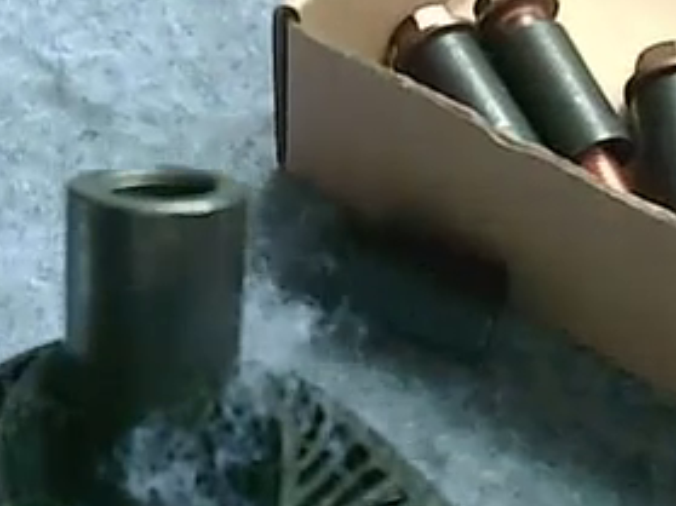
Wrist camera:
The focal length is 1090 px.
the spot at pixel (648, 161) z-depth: 23.2 cm
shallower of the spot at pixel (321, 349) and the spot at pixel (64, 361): The spot at pixel (64, 361)
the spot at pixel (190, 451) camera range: 11.1 cm
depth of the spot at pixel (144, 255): 10.4 cm
